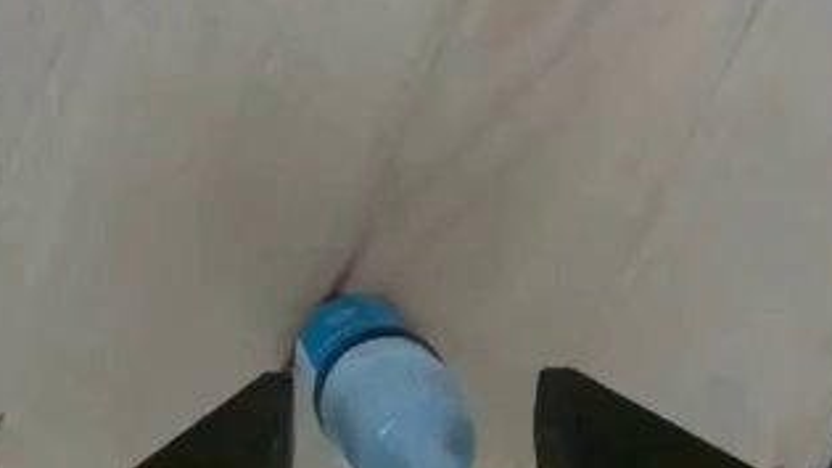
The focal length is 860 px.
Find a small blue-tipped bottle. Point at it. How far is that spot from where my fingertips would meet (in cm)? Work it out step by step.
Where the fingertips would meet: at (406, 413), depth ≈ 11.0 cm
Small blue-tipped bottle: at (376, 376), depth ≈ 10.1 cm
Forward = object depth - fingertip depth = 10.1 - 11.0 = -0.9 cm
Right of the fingertips ≈ -0.4 cm
Down from the fingertips ≈ -0.6 cm
Distance = √(forward² + right² + down²) = √((-0.9)² + (-0.4)² + (-0.6)²) = 1.2 cm
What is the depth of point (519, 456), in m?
0.142
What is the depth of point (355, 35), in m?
0.125
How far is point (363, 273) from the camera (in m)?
0.132
